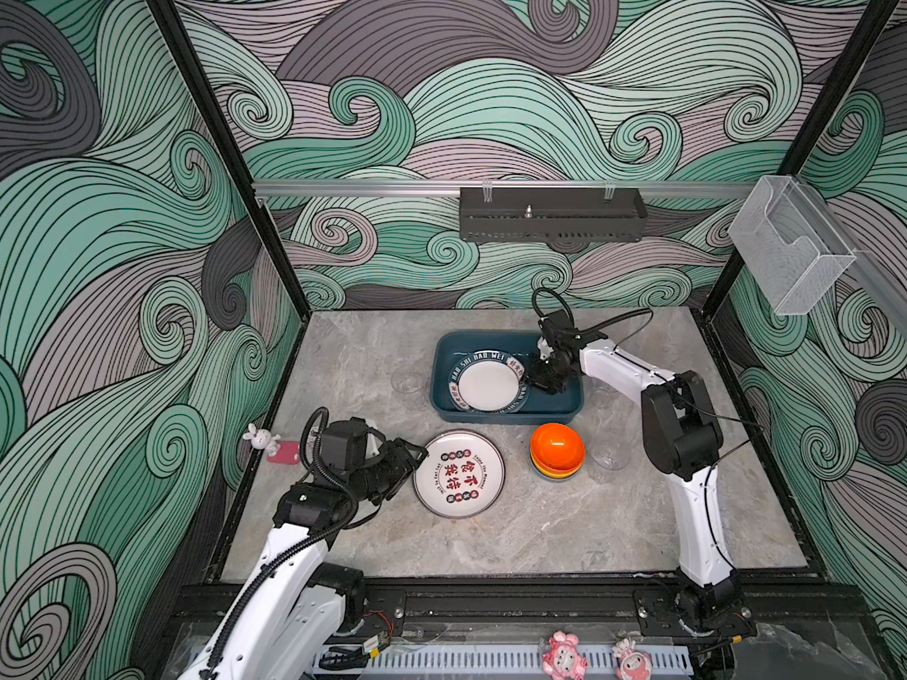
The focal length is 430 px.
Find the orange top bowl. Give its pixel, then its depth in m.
(556, 447), 0.917 m
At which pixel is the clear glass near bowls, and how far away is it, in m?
(609, 457), 0.939 m
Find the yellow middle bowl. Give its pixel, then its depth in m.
(545, 472), 0.867 m
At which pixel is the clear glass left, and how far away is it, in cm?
(405, 379), 104.8 cm
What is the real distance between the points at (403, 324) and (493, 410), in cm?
40.7
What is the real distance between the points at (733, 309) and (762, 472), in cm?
46.0
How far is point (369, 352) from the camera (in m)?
1.158
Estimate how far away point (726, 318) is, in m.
1.219
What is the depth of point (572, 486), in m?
0.911
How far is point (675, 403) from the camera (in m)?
0.635
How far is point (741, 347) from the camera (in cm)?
114.9
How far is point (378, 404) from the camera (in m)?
1.036
